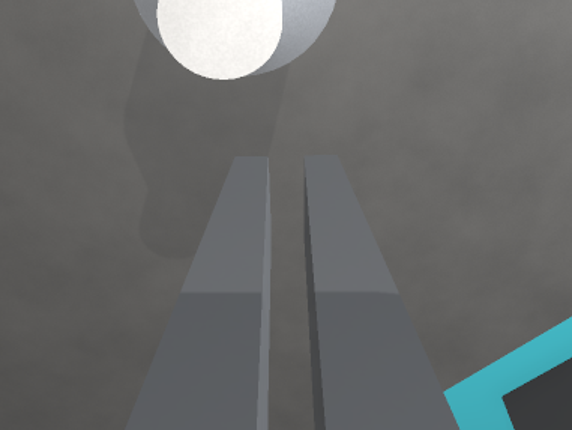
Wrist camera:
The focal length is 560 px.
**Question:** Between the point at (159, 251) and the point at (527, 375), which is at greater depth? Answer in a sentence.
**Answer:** Looking at the point at (159, 251) and the point at (527, 375), the one further back is the point at (527, 375).

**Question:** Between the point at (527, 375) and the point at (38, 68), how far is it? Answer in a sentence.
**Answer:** As the crow flies, the point at (38, 68) to the point at (527, 375) is 176.0 cm.

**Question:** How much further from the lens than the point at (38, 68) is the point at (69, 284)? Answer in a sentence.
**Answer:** In this image, the point at (69, 284) is behind the point at (38, 68) by roughly 9.1 cm.

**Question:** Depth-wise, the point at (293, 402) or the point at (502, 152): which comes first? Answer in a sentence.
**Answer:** Between the point at (293, 402) and the point at (502, 152), the one closer to the camera is the point at (502, 152).

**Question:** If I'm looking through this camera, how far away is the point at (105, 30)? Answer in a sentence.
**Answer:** The point at (105, 30) appears at a camera distance of 29.0 cm.

